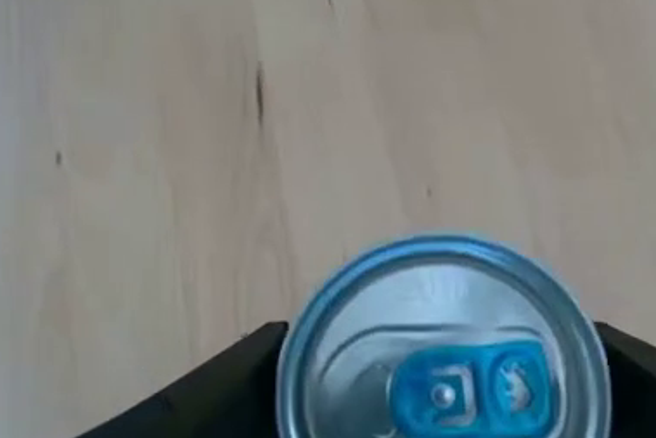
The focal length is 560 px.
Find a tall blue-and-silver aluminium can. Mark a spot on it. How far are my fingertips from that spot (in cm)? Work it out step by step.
Where the fingertips would meet: at (438, 358), depth ≈ 10.9 cm
Tall blue-and-silver aluminium can: at (445, 376), depth ≈ 8.6 cm
Ahead = object depth - fingertip depth = 8.6 - 10.9 = -2.3 cm
Right of the fingertips ≈ -0.1 cm
Down from the fingertips ≈ -0.1 cm
Distance = √(ahead² + right² + down²) = √((-2.3)² + (-0.1)² + (-0.1)²) = 2.3 cm
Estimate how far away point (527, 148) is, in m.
0.230
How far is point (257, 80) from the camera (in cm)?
23.8
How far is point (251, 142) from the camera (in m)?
0.233
